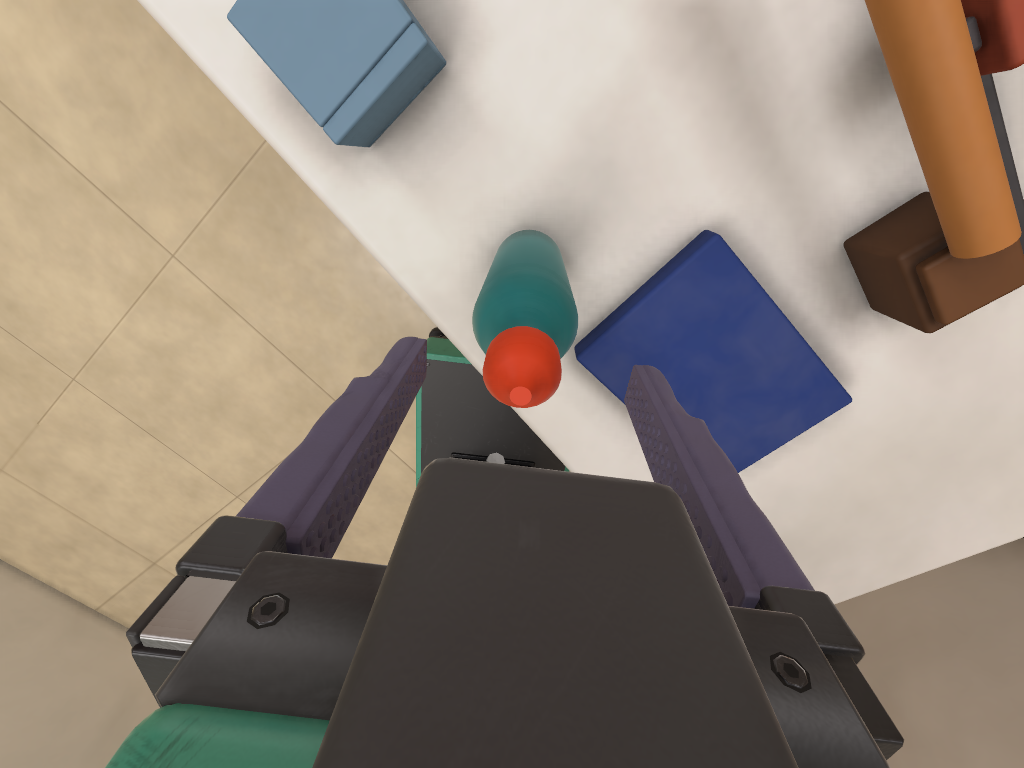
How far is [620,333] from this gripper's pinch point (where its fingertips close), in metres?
0.193

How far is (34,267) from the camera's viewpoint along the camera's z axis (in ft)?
3.735

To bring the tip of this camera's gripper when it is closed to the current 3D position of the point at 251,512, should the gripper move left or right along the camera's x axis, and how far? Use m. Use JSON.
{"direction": "left", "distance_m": 0.056}

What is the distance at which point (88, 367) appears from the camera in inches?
50.36

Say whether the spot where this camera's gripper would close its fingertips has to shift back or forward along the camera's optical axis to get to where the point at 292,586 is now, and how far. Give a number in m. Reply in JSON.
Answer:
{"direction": "back", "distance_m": 0.112}

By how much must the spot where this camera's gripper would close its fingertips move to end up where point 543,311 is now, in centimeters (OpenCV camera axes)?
(0.8, -2.8, 2.5)

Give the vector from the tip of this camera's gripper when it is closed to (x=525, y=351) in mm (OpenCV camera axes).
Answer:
(-1, -7, -10)

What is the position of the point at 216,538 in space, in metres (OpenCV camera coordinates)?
(-0.050, 0.026, 0.071)

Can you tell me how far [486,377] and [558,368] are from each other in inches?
1.13

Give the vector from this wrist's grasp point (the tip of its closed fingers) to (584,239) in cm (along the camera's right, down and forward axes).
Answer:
(5.1, -10.9, 16.5)

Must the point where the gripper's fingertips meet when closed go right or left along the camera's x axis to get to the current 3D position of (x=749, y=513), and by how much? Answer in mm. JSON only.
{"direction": "right", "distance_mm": 47}

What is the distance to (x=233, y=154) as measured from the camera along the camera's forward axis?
0.985m

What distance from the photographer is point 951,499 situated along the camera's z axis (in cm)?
43.7

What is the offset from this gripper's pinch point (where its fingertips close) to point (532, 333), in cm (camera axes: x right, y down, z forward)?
(0.2, -1.5, -0.2)

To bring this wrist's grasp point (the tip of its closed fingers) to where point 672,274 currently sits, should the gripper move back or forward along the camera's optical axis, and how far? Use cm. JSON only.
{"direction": "forward", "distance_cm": 14.8}

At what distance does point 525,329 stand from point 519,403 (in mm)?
33

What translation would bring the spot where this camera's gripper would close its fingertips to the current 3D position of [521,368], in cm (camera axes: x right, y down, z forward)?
(-0.3, 0.0, -1.2)

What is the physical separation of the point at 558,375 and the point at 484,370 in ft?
0.097

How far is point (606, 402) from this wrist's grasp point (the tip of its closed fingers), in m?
0.249

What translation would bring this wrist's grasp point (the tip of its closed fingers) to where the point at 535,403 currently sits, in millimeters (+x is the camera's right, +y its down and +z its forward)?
(3, 13, -3)
